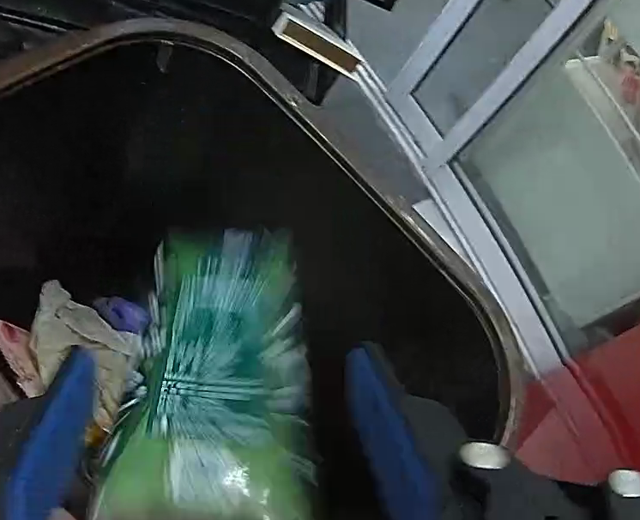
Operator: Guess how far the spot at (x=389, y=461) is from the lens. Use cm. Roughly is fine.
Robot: 9 cm
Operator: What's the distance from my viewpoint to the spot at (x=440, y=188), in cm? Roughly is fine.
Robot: 119 cm
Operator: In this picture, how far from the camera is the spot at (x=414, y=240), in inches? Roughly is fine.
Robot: 11 in
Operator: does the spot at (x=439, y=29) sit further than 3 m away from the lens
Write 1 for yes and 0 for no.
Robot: 0
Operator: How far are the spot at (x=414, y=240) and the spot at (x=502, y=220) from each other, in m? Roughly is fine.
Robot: 0.99 m
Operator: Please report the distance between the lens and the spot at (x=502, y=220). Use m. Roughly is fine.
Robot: 1.18 m
